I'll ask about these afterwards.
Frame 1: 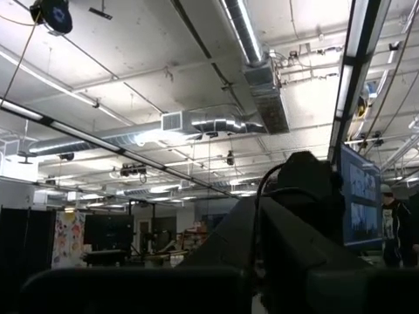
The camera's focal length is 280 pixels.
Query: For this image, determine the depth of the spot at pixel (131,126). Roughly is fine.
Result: 3.9 metres
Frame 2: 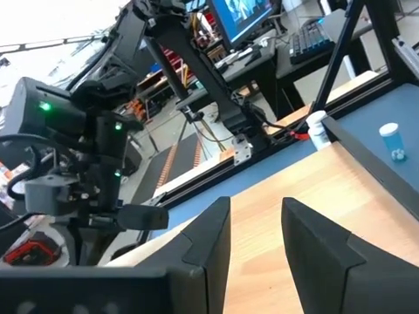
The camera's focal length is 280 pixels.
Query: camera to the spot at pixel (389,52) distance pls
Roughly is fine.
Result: 0.6 metres
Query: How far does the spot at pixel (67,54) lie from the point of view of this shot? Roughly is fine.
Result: 4.5 metres
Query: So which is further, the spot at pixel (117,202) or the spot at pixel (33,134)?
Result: the spot at pixel (117,202)
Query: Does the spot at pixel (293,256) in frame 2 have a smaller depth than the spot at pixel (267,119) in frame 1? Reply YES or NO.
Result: YES
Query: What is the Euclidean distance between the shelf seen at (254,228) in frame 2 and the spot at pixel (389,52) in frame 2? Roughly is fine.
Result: 0.6 metres
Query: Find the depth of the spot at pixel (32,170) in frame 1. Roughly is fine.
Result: 4.8 metres
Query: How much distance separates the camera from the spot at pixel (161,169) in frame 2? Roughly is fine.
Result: 3.8 metres
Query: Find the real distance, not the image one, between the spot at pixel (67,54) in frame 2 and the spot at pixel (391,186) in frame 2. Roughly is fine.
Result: 5.2 metres
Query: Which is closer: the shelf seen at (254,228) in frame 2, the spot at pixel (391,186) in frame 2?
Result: the spot at pixel (391,186) in frame 2
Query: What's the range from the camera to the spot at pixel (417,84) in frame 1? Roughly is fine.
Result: 3.0 metres
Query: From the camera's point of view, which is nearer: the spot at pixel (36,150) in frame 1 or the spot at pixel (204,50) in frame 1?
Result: the spot at pixel (204,50) in frame 1
